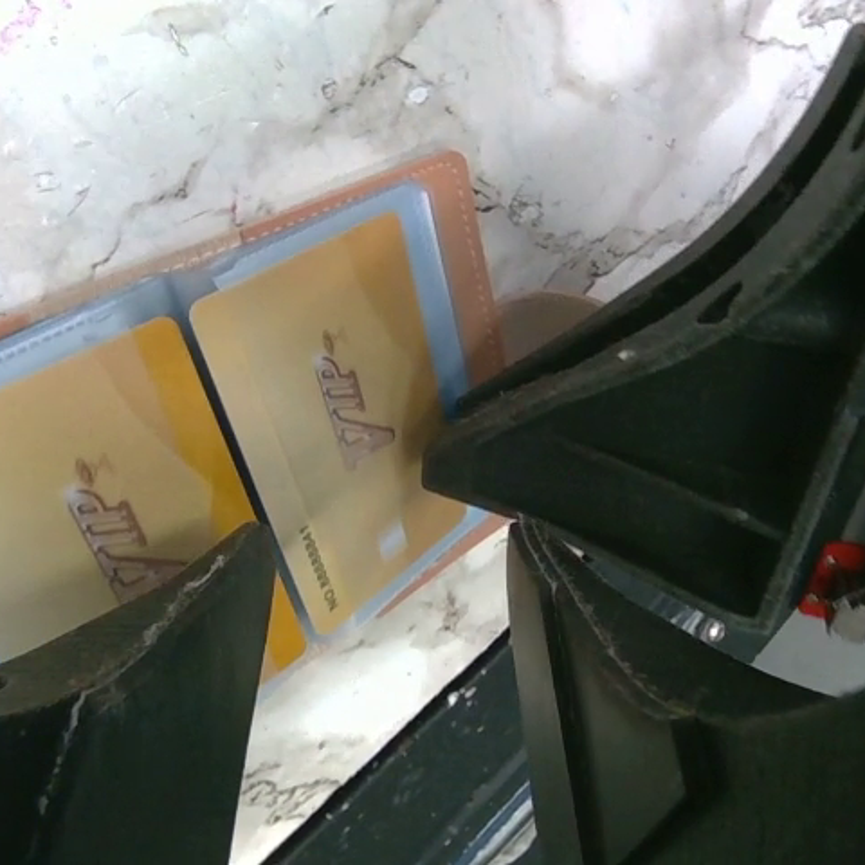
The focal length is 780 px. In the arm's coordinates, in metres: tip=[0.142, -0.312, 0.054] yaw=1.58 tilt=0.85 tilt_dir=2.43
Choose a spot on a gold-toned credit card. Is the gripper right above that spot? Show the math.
Gold-toned credit card: at (309, 334)
Spot straight below the gripper: (313, 497)
Gap right in the image ≈ -0.001 m
Gap up in the image ≈ 0.036 m
Image right, in the arm's axes = (cos(yaw), sin(yaw)) = (cos(1.58), sin(1.58)) = (-0.009, 1.000)
Image up, in the arm's axes = (-sin(yaw), cos(yaw)) = (-1.000, -0.009)
Move = gap right · image right + gap up · image up = -0.001 · (-0.009, 1.000) + 0.036 · (-1.000, -0.009) = (-0.036, -0.001) m
New position = tip + move = (0.142, -0.312) + (-0.036, -0.001) = (0.106, -0.313) m
Distance to move = √((-0.036)² + (-0.001)²) = 0.036 m
Lined up (within 0.02 m)? 0.036 ≥ 0.02, so no
